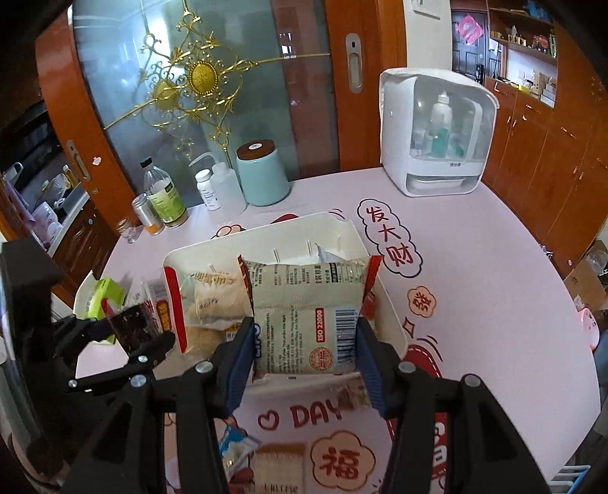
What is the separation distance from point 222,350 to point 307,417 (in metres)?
0.23

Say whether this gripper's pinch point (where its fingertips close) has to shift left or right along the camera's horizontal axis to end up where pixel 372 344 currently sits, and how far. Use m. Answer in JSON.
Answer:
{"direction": "right", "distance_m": 0.027}

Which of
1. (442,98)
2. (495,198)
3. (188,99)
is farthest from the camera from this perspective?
(495,198)

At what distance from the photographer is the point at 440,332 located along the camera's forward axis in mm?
293

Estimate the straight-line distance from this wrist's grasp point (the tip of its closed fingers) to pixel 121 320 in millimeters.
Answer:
162

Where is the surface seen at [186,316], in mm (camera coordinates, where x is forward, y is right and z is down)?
(300, -172, 79)

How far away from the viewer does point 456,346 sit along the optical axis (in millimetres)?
274

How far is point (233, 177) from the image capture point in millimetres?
463

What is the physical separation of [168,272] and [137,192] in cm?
53.8

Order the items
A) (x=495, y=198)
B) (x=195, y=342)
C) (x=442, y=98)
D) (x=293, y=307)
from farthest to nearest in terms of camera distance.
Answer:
(x=495, y=198)
(x=442, y=98)
(x=195, y=342)
(x=293, y=307)

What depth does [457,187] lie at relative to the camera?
0.47 meters

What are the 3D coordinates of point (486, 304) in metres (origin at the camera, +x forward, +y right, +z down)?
(0.303, 0.310, 0.073)

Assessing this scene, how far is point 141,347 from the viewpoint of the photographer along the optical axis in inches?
5.20

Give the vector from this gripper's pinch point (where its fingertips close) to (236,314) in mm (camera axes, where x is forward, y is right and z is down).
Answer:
(171, -93, 35)

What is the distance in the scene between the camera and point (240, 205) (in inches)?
20.30

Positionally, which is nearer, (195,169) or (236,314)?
(236,314)

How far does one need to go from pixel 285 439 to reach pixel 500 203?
28.12 inches

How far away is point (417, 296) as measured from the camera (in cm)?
33.7

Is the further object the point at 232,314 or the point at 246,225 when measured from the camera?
the point at 246,225

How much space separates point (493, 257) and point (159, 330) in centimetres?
54.8

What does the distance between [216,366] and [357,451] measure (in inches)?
10.11

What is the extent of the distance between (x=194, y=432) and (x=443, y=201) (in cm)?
59.4

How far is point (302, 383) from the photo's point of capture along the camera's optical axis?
0.20m

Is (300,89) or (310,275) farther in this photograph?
(300,89)

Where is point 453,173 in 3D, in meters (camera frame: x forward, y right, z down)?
(0.412, 0.330, -0.195)

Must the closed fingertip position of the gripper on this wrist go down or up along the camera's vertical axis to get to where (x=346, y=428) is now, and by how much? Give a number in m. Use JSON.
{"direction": "down", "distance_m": 0.172}

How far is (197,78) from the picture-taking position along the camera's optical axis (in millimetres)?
354
